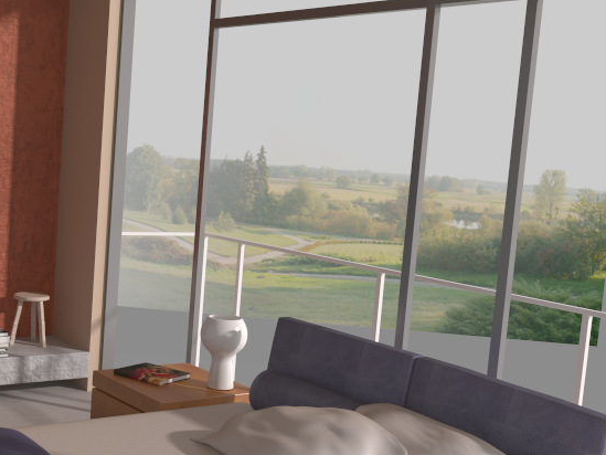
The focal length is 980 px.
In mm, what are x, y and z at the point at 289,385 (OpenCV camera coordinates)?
(-55, 656, 4045)

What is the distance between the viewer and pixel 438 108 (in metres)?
23.2

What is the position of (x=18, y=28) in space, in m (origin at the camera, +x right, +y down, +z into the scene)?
(-1.91, -1.34, 6.49)

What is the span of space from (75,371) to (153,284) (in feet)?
56.4

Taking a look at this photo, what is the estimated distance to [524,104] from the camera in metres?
3.99

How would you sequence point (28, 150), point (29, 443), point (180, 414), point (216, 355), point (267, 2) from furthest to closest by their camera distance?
point (267, 2) > point (28, 150) > point (216, 355) > point (180, 414) > point (29, 443)

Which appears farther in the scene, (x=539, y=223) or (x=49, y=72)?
(x=539, y=223)

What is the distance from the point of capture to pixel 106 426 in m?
3.81

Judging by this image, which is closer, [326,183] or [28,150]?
[28,150]

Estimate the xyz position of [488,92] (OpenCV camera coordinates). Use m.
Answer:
(4.26, -3.11, 23.21)

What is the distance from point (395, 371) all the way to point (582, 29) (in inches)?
819

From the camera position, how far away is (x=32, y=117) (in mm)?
6622

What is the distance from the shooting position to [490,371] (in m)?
4.09

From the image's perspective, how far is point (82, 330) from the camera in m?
6.53

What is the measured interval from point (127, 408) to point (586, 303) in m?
20.6

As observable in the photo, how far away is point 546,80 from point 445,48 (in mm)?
2435

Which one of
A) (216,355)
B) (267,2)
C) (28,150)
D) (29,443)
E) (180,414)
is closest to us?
(29,443)

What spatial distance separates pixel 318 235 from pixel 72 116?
1689 centimetres

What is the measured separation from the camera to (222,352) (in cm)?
453

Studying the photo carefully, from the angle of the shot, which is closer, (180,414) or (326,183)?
(180,414)

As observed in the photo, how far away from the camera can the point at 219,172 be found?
2327 cm

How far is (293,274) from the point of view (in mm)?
23472

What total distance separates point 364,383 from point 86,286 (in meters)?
3.06
